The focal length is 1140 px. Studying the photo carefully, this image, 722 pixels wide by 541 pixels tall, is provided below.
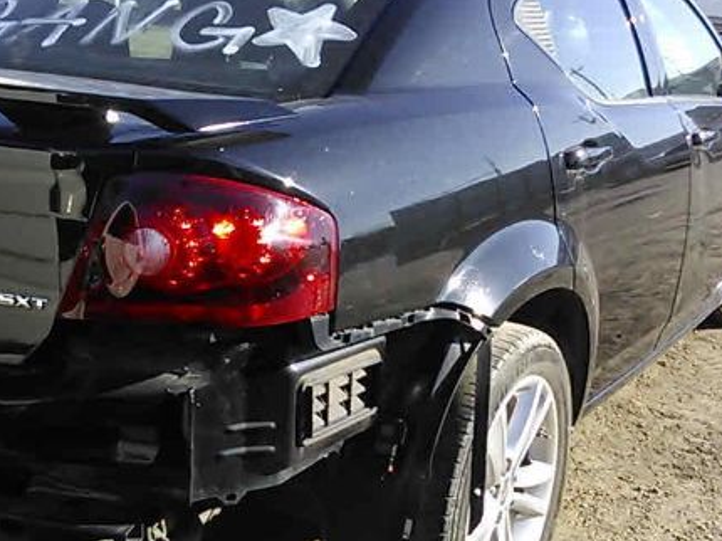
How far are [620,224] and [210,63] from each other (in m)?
1.25

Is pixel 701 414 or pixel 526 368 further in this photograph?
pixel 701 414

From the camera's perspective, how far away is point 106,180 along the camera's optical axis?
1993mm

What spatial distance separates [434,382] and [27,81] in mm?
1000

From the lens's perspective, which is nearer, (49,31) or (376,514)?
(376,514)

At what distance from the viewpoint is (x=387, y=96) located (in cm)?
251

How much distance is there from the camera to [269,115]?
2.22 m

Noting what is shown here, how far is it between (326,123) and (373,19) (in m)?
0.53

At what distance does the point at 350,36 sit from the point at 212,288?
0.93m

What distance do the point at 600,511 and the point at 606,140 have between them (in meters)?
1.17

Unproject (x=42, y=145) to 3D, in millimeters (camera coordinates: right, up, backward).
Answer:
(-562, 221, -1994)

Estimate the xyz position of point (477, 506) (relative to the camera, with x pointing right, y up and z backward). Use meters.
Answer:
(0.26, -0.53, -2.56)

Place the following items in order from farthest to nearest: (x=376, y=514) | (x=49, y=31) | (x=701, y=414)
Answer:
(x=701, y=414) → (x=49, y=31) → (x=376, y=514)

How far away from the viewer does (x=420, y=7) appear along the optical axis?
9.07 ft

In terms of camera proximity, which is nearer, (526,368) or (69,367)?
(69,367)

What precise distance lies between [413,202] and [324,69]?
1.41 feet

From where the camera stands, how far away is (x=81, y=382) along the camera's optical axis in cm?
199

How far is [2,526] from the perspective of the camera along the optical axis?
78.9 inches

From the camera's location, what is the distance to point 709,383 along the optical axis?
468 centimetres

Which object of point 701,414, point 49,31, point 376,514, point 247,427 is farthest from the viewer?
point 701,414

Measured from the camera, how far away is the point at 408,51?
2.66m

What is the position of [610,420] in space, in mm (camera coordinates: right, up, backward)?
(924, -559, -4245)

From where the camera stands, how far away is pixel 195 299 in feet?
6.51
